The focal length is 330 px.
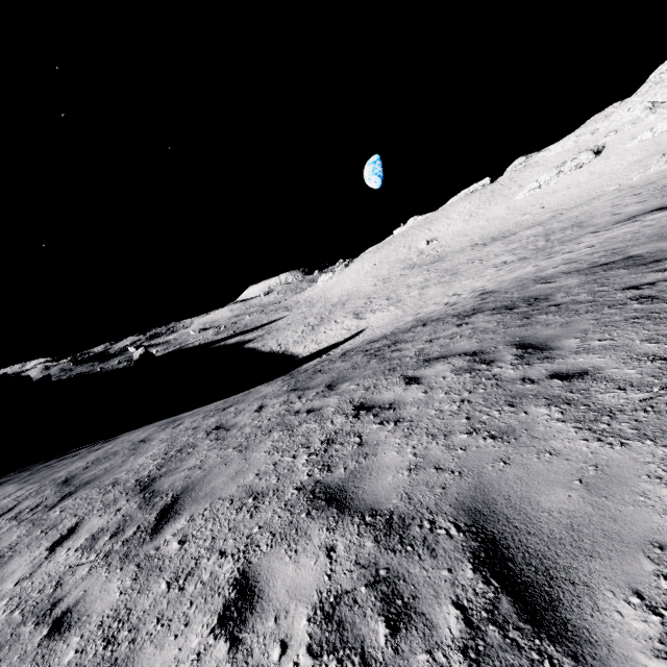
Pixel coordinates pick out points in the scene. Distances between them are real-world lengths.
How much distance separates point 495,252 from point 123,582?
140 ft

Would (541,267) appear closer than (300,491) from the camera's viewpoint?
No

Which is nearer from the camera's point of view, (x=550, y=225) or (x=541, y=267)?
(x=541, y=267)

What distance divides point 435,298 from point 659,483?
102 feet

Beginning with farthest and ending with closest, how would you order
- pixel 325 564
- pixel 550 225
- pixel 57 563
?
pixel 550 225
pixel 57 563
pixel 325 564

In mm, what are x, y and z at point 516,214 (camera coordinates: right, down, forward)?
(30901, -20160, 56344)

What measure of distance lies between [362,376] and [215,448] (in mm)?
3362

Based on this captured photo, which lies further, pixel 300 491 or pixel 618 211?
pixel 618 211

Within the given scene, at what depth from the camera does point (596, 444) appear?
2760mm

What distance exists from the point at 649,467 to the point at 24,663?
517 centimetres

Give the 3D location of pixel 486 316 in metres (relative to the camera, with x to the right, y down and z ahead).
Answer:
(4.07, -0.46, 8.90)

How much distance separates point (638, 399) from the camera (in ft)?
10.2

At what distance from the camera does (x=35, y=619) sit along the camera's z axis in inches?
130

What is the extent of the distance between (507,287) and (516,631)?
13691mm

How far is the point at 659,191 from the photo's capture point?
2961 cm

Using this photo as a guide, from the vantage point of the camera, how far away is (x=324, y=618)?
2148mm

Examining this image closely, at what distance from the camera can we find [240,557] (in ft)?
9.87

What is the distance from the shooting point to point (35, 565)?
4395 millimetres

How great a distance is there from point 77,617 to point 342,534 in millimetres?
2629

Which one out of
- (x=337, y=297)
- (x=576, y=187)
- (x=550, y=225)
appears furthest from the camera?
(x=337, y=297)

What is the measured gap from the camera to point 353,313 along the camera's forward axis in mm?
49719

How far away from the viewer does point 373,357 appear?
996 cm

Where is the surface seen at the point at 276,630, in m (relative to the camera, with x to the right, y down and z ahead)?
(-0.37, 1.95, 2.19)
